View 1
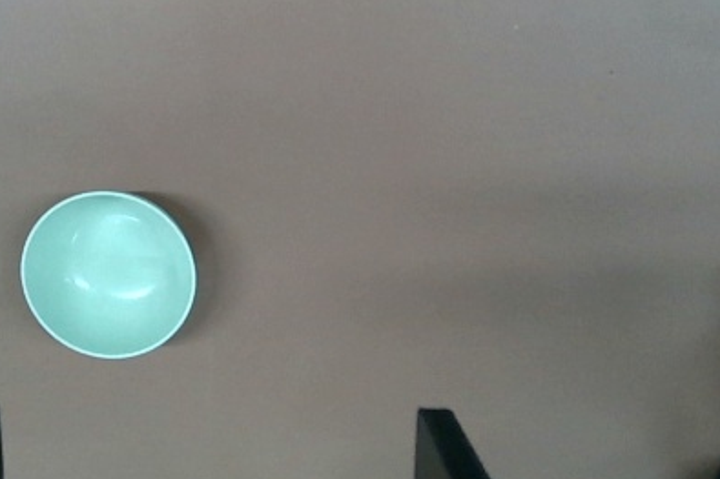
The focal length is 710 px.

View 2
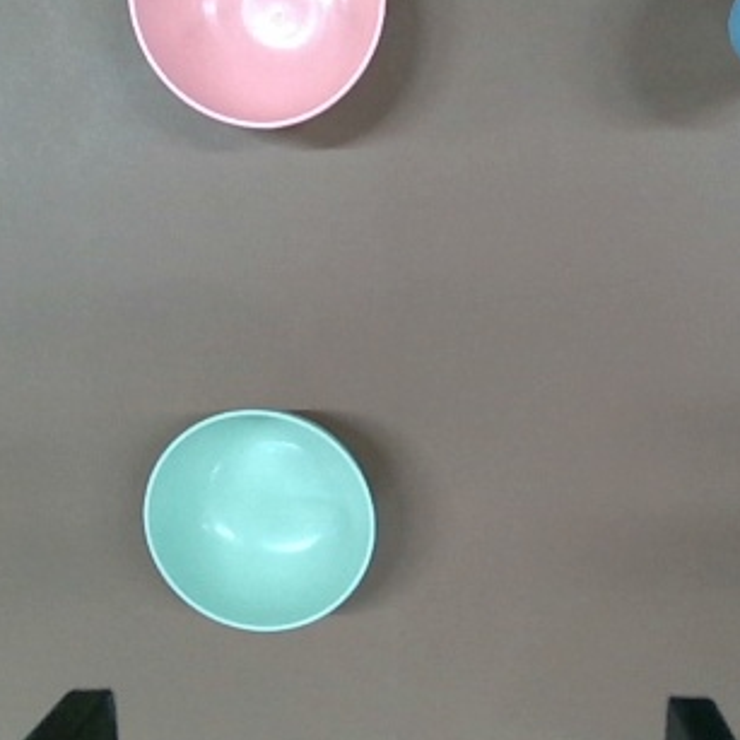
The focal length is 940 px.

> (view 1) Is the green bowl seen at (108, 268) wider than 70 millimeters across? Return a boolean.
True
